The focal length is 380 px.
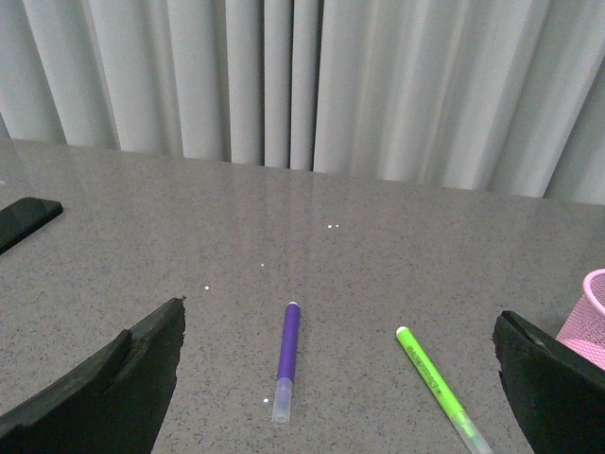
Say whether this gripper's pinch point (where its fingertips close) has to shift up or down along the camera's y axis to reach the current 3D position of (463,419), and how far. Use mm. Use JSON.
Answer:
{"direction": "down", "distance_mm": 133}

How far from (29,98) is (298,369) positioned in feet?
2.677

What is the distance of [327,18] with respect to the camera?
1.922ft

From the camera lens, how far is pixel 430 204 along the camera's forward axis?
2.074 ft

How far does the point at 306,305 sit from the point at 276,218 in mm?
195

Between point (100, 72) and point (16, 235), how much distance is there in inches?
14.89

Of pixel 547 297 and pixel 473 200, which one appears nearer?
pixel 547 297

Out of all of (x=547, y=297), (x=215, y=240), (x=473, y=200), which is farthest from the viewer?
(x=473, y=200)

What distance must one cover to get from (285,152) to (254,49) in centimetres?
18.9

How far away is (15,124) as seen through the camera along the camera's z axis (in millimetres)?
805

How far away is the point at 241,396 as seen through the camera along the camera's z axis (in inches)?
12.96

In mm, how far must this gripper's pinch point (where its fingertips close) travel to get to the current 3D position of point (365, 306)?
336

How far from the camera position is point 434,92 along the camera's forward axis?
0.635 m

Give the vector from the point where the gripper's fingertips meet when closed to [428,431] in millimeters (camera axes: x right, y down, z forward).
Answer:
(94, 141, 203)

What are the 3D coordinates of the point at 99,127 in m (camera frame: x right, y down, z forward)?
(-0.429, -0.223, 0.794)

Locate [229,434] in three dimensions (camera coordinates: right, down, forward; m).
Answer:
(-0.059, 0.162, 0.301)

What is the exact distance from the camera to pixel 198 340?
382 mm

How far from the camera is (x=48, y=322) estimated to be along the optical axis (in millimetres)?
397

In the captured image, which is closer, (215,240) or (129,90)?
(215,240)

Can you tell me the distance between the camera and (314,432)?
11.94 inches

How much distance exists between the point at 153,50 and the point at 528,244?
709mm

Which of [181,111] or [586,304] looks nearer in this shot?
[586,304]

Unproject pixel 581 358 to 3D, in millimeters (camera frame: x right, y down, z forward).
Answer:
(60, 27, 80)

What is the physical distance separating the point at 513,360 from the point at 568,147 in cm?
72.0

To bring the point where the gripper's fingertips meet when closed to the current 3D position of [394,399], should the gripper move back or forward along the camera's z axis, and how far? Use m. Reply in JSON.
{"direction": "forward", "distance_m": 0.228}

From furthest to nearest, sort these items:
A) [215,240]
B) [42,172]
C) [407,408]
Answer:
[42,172]
[215,240]
[407,408]

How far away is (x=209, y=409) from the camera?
12.57 inches
